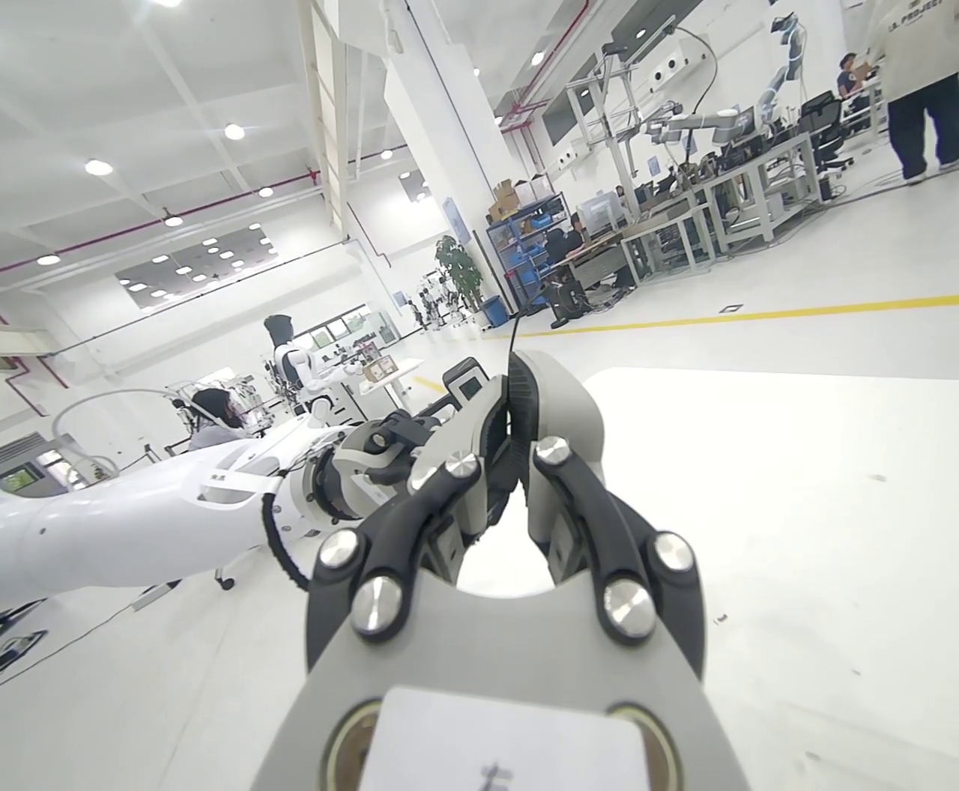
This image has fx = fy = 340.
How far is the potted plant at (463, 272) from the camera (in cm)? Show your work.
Physical span ≈ 122.4 cm
Edges: (441, 239), (481, 299)
Apparent span = sqrt((481 - 441)^2 + (299 - 239)^2) = 72 px
Depth = focal length * physical span / apparent span = 340 * 122.4 / 72 = 578.0 cm
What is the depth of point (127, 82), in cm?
347.8
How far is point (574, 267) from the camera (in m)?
4.112
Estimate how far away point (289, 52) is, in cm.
412.0
